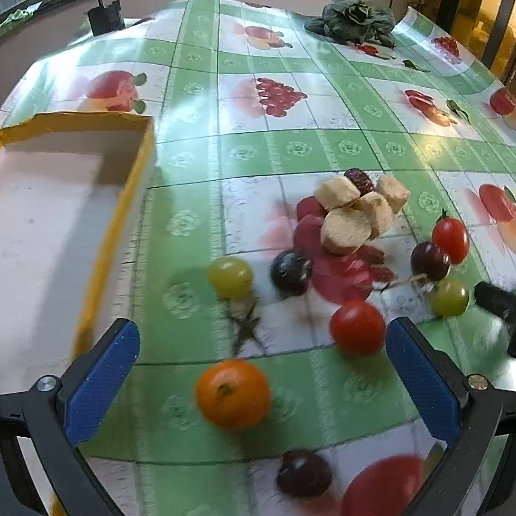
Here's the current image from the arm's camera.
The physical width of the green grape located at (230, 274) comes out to 0.025 m.
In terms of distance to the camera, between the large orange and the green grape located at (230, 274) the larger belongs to the green grape.
